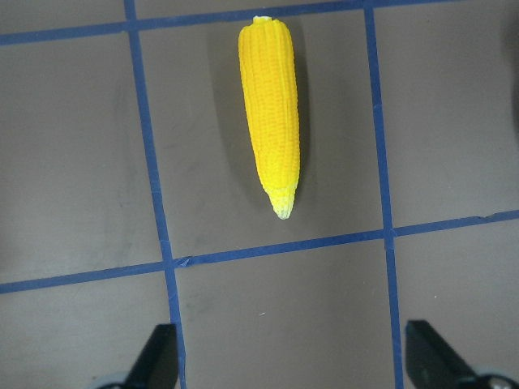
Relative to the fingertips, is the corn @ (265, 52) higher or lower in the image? higher
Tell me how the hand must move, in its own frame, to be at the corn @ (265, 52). left by 1.0 centimeters / up by 16.6 centimeters / forward by 19.1 centimeters
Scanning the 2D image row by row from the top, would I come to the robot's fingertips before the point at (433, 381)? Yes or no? yes
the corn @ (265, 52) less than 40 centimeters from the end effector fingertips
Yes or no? yes
